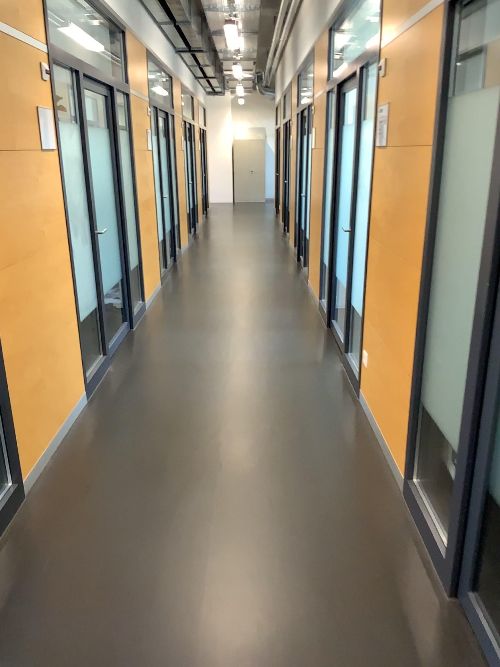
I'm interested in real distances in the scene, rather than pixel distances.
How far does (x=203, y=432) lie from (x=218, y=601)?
50.2 inches

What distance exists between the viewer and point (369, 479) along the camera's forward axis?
8.98 feet

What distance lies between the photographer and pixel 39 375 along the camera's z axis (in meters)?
2.77

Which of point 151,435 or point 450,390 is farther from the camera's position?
point 151,435

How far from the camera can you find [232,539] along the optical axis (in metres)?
2.34

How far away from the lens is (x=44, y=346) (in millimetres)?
2838

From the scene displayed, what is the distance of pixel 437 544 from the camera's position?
2229 millimetres

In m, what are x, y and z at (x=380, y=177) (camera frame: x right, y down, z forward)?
(0.73, -0.83, 3.08)

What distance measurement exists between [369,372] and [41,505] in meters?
1.92

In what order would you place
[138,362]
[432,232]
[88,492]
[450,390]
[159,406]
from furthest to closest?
1. [138,362]
2. [159,406]
3. [88,492]
4. [432,232]
5. [450,390]

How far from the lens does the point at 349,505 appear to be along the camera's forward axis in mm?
2549

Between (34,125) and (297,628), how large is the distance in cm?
236

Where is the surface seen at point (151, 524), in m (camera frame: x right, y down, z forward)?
(-0.43, 0.87, 2.44)

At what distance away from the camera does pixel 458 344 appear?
196cm

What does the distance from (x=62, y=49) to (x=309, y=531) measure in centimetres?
285

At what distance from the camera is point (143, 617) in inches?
76.5

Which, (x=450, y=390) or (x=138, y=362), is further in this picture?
(x=138, y=362)

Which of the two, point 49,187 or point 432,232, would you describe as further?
point 49,187

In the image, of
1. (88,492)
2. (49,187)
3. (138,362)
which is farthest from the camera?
(138,362)

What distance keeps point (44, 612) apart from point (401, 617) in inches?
49.5

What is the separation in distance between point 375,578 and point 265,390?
5.85ft

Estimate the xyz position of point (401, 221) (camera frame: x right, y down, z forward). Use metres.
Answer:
(0.74, -0.51, 2.71)

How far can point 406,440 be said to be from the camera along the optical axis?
104 inches
